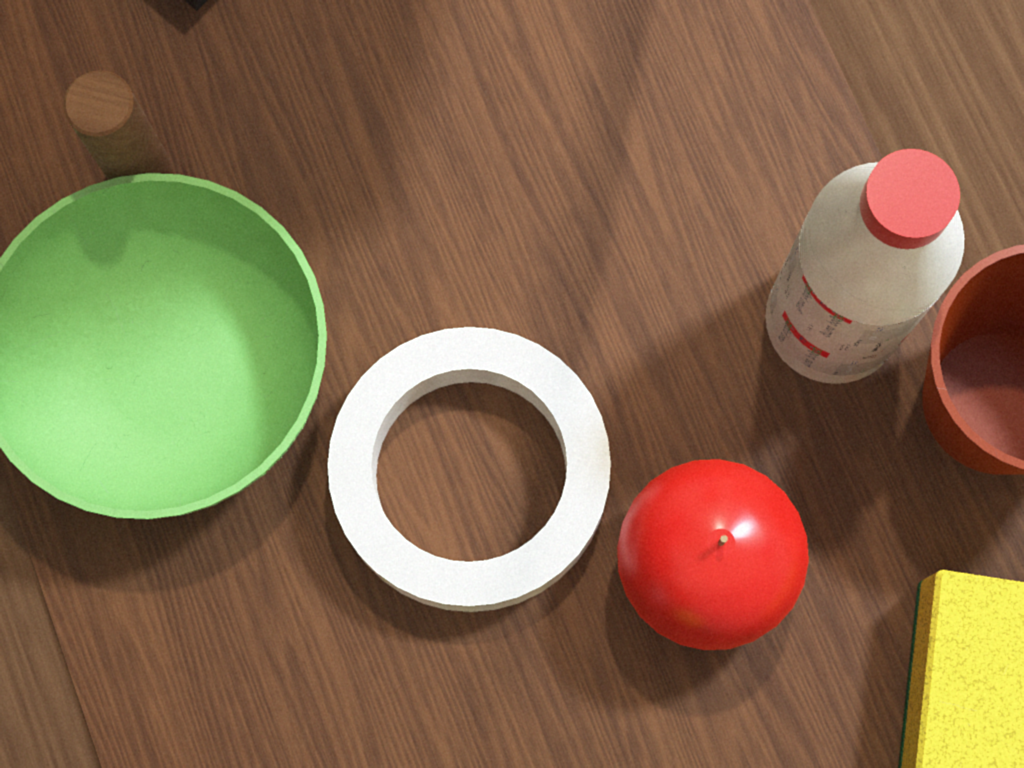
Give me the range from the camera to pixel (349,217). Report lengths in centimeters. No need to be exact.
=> That's 75 cm.
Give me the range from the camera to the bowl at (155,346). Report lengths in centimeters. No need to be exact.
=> That's 74 cm.
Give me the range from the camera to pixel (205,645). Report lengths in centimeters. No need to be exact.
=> That's 71 cm.
